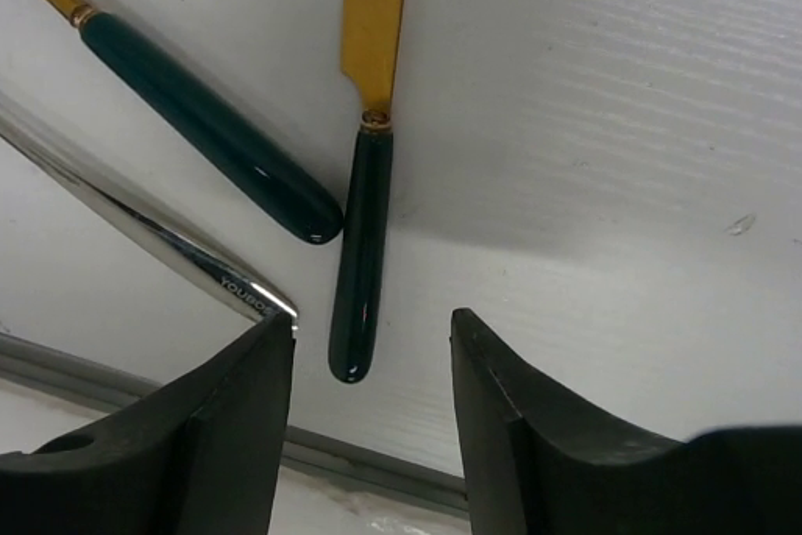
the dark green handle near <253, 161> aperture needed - 0.6 inches
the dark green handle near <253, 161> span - 3.3 inches
